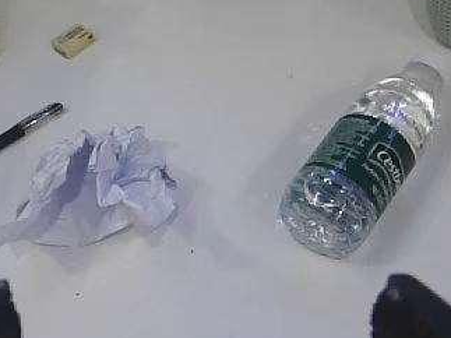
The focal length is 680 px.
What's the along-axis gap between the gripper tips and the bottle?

27.4 centimetres forward.

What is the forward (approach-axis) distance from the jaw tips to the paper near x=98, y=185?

Roughly 28.8 centimetres.

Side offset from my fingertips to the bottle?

Maybe 9.7 centimetres right.

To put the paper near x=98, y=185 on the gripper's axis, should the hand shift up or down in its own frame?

Shift down.

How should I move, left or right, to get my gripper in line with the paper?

left

